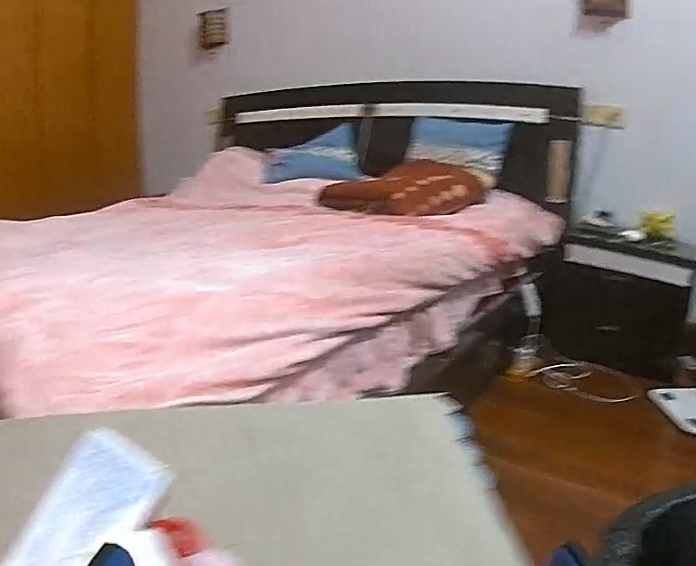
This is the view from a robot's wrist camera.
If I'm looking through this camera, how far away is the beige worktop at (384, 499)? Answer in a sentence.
The image puts the beige worktop at (384, 499) at a depth of 1.2 ft.
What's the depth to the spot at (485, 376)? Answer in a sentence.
The spot at (485, 376) appears at a camera distance of 5.3 ft.
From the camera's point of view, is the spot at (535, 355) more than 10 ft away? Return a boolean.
false
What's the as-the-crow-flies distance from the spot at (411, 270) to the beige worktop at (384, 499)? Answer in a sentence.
A string stretched from the spot at (411, 270) to the beige worktop at (384, 499) would measure 2.7 ft.
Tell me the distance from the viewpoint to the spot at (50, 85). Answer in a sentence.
The z-distance from the camera to the spot at (50, 85) is 9.6 ft.
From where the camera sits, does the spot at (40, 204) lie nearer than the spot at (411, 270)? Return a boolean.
false
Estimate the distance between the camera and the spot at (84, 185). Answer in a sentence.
The spot at (84, 185) lies at roughly 10.8 ft from the camera.
